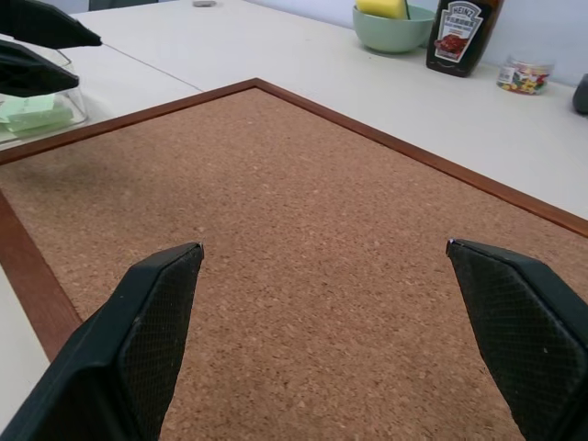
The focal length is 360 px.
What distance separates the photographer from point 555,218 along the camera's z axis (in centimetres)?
24.9

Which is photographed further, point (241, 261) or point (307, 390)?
point (241, 261)

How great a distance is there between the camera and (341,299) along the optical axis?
18.8cm

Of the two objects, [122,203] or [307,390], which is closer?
[307,390]

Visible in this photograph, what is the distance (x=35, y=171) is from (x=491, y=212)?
329mm

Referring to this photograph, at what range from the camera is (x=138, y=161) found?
27.8cm

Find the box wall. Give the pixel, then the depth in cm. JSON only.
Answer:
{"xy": [64, 101], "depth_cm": 33.1}

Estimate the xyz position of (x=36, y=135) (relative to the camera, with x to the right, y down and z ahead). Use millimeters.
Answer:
(-218, -74, 307)

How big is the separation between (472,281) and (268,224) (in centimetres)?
15.2

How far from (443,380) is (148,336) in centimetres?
13.8

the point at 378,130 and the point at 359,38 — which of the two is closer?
the point at 378,130

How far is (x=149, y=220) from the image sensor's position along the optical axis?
22.7 centimetres

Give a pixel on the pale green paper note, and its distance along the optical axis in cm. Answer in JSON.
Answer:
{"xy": [32, 108], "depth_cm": 31.4}

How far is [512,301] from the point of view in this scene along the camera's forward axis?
0.07 metres

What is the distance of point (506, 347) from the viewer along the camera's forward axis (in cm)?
7.5

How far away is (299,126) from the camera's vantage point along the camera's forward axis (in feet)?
1.11

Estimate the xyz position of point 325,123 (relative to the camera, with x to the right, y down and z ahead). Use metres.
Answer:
(0.034, -0.093, 0.346)

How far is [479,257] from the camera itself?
8.6 cm

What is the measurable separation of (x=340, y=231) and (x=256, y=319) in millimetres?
81
